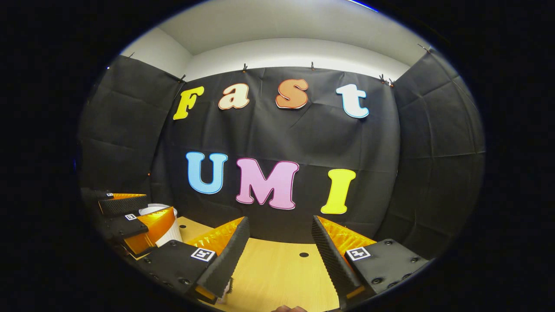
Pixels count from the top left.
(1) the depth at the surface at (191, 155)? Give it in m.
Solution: ~1.030 metres
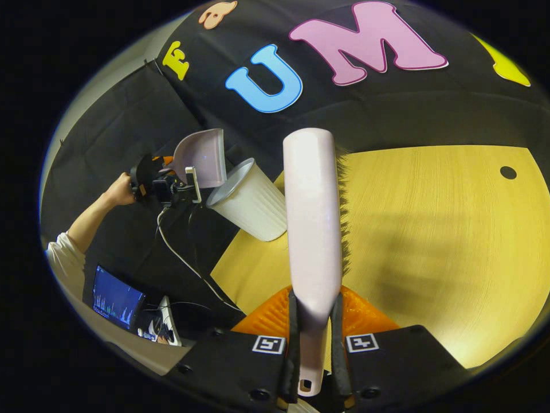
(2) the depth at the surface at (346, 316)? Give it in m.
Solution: ~0.082 metres
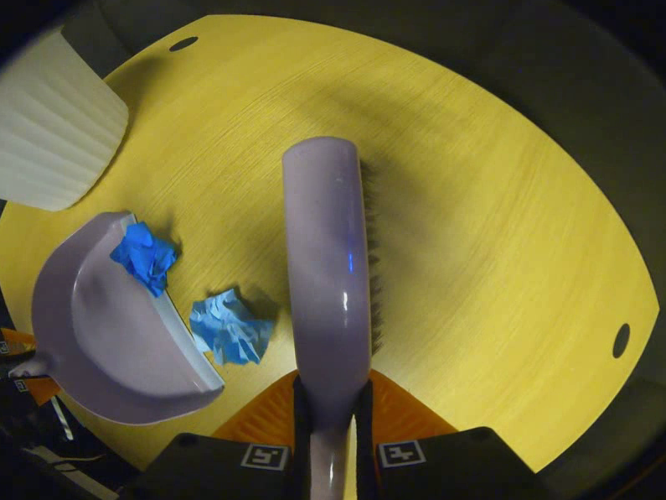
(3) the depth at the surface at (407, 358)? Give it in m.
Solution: ~0.191 metres
